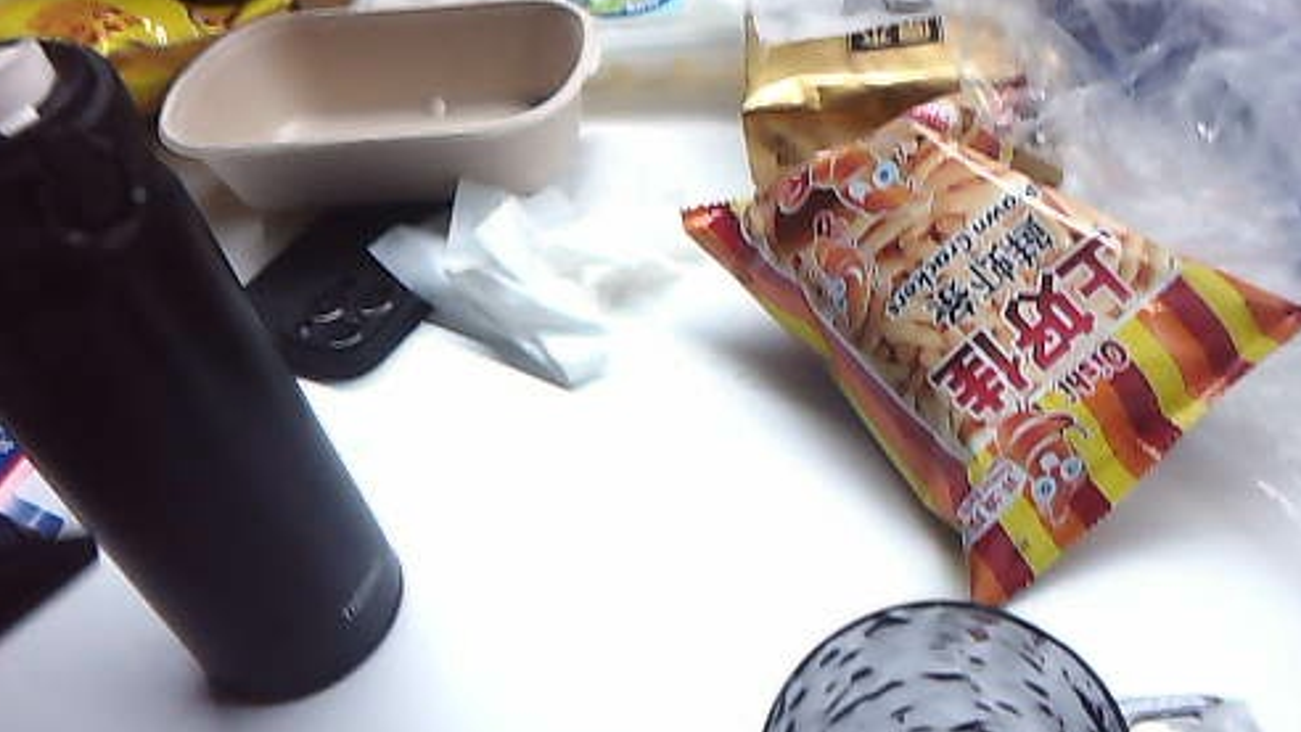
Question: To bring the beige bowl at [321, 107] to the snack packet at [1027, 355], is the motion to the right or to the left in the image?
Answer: right

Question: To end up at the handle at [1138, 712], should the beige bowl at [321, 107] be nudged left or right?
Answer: right

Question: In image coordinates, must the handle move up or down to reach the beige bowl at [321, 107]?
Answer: up

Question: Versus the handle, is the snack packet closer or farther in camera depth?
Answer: farther

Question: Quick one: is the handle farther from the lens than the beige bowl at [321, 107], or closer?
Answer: closer

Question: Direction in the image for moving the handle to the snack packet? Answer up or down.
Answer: up

